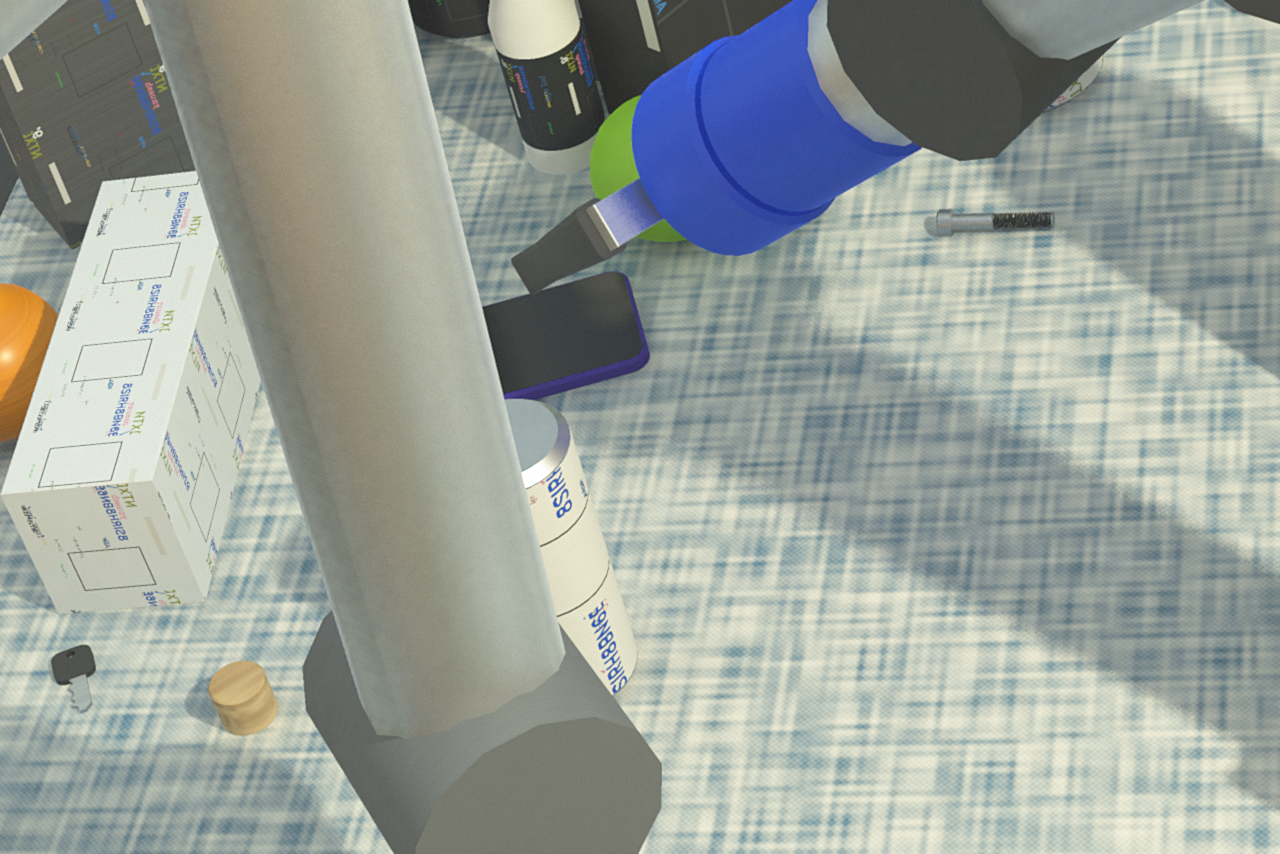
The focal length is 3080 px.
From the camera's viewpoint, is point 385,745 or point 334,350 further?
point 385,745

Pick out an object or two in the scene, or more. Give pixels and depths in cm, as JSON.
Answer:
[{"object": "cylinder", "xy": [243, 697], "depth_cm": 127.3}, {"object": "bolt", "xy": [991, 221], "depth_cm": 141.4}]

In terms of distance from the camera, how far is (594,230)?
1203mm

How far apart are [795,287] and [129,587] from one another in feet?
1.091

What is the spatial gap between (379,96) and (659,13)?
663mm

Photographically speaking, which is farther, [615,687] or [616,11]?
[616,11]

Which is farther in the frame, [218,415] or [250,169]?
[218,415]

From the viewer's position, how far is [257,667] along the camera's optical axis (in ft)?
4.214

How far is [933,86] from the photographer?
1.096m

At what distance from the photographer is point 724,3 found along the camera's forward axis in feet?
4.900

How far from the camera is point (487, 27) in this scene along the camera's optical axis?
161.2cm

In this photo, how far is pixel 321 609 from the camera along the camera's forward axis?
1.332 metres

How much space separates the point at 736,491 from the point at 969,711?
0.169 m

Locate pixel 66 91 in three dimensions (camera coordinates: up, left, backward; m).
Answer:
(0.164, 0.281, -1.509)

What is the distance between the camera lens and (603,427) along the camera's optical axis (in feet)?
4.526

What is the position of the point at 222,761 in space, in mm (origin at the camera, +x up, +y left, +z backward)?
(-139, 173, -1279)

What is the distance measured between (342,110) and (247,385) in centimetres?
63.6

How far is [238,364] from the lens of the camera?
4.666ft
